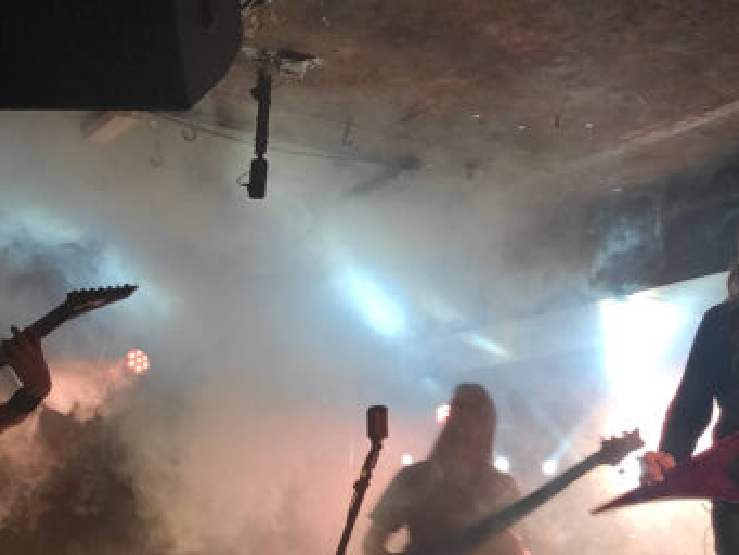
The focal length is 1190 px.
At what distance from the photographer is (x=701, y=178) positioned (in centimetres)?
853

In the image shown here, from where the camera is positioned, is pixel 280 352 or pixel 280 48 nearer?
pixel 280 48

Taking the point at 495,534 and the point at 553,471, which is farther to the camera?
the point at 553,471

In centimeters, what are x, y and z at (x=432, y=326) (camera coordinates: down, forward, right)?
(46, 1132, 60)

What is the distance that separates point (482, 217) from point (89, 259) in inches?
130

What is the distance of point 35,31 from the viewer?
476 centimetres

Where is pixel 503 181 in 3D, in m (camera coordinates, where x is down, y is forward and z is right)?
(-0.75, 9.25, 1.05)

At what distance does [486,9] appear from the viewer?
6402mm

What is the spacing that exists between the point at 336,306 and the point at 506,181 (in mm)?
2989

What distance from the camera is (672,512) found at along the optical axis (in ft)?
35.2

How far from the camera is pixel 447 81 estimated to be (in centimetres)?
742

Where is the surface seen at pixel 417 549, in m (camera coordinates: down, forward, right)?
(1.67, 7.25, 0.29)

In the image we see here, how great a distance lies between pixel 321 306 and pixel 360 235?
1177mm

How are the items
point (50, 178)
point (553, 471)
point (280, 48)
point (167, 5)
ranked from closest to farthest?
point (167, 5), point (280, 48), point (50, 178), point (553, 471)

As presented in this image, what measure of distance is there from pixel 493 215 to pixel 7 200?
387cm

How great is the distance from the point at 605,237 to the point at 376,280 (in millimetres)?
2681

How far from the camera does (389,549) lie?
24.1 ft

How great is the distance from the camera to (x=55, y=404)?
33.9 ft

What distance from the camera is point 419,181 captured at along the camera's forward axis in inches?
371

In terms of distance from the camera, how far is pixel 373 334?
1200 cm

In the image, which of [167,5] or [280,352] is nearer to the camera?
[167,5]

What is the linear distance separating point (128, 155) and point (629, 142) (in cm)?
405

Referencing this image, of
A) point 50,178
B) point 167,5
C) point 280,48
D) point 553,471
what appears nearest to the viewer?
point 167,5
